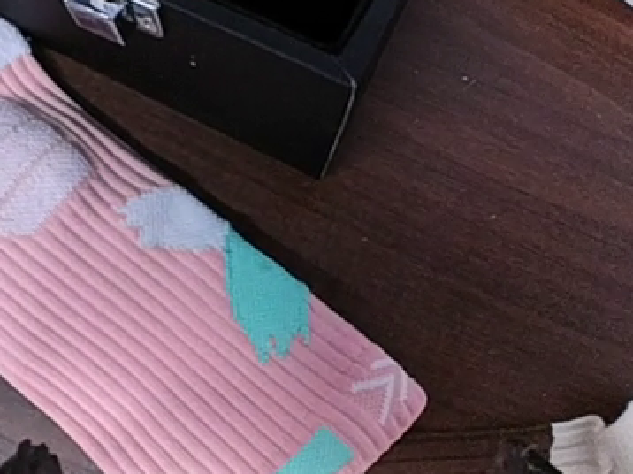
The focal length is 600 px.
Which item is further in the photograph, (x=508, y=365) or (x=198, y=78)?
(x=508, y=365)

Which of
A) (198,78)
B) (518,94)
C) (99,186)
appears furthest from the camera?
(518,94)

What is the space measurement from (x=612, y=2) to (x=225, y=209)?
188mm

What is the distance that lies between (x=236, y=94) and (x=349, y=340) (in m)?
0.080

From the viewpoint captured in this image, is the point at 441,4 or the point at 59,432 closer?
the point at 59,432

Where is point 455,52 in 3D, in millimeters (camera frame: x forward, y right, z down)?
(214, 53, -68)

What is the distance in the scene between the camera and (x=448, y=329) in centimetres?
19.5

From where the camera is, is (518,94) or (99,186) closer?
(99,186)

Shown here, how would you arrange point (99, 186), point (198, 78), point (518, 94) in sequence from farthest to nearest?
1. point (518, 94)
2. point (99, 186)
3. point (198, 78)

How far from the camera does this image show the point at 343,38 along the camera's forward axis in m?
0.131

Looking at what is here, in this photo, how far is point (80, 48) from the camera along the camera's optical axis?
0.183 m

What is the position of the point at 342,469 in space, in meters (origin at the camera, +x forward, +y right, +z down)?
(0.172, 0.008, 0.070)

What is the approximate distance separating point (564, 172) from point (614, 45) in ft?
0.217

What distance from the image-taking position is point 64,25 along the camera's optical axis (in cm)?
17.0

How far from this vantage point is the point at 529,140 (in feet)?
0.691

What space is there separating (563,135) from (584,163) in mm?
13

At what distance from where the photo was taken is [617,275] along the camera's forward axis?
0.205m

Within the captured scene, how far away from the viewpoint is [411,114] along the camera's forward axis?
0.682 feet

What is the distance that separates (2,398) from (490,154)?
0.618ft

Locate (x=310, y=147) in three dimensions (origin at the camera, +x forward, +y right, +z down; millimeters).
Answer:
(173, -2, -26)

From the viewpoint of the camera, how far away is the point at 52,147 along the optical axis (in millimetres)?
178

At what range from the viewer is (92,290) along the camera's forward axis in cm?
17.6

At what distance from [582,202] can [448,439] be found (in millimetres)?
97
